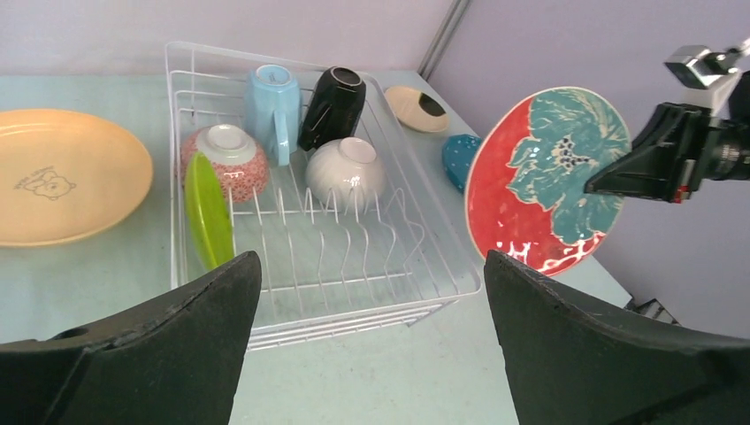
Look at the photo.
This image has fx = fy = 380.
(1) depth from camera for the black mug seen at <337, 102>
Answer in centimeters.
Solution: 53.9 cm.
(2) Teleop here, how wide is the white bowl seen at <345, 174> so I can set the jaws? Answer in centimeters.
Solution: Probably around 10.5 cm.
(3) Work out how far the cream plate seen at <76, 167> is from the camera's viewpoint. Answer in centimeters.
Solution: About 44.3 cm.
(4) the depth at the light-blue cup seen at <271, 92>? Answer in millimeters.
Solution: I'd say 481 mm.
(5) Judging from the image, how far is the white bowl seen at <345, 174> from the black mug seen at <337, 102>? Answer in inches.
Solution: roughly 4.3 in
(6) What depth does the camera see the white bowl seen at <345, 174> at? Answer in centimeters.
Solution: About 51.6 cm from the camera.
